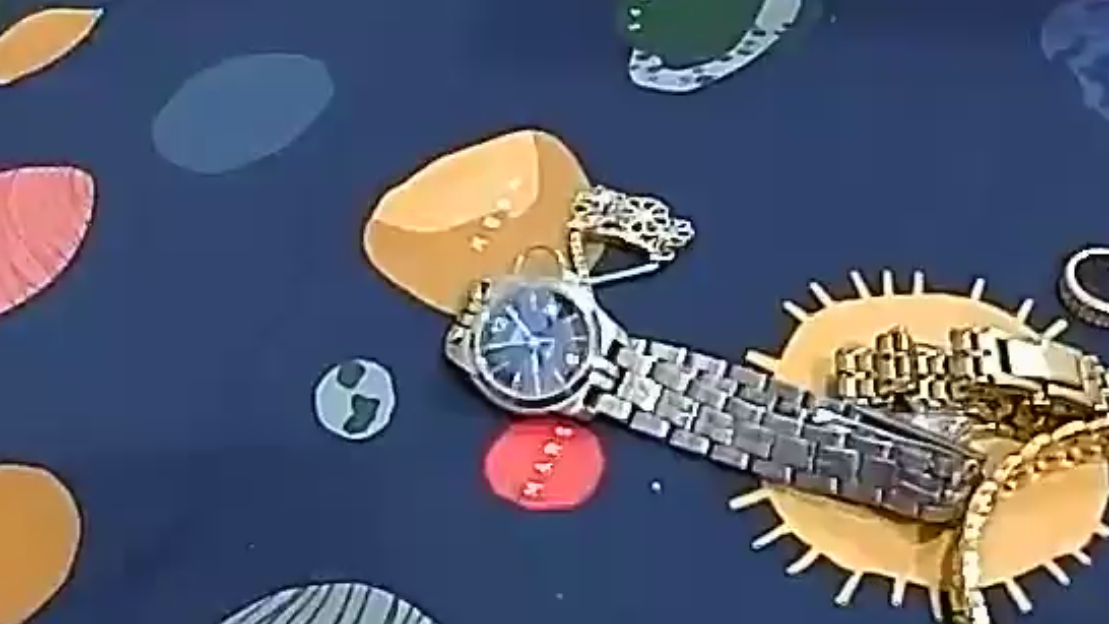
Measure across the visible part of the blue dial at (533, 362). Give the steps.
Actual span ≈ 2.2 cm
Edge pixels: (533, 281), (533, 407)
Span in the image = 407 - 281 = 126 px
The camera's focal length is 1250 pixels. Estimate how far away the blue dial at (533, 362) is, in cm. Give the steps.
Depth = focal length · actual span / span in the image = 1250 · 2.2 / 126 = 21.8 cm
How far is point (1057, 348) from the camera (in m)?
0.20
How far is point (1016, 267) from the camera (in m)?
0.23
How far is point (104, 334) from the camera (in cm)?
22.2
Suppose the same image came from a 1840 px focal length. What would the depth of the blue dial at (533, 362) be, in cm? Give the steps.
Depth = focal length · actual span / span in the image = 1840 · 2.2 / 126 = 32.1 cm
